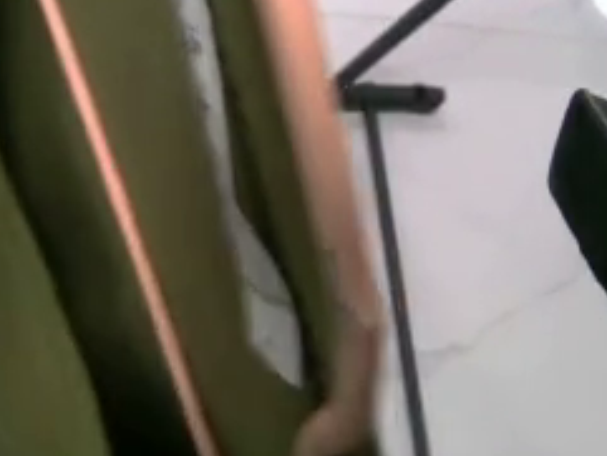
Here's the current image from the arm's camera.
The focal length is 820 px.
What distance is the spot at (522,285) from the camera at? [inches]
51.3in
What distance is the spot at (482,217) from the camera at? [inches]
51.2in
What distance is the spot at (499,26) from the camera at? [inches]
54.9in
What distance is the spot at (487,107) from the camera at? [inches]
53.2in
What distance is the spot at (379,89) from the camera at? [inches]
48.8in
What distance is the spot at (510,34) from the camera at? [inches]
55.2in
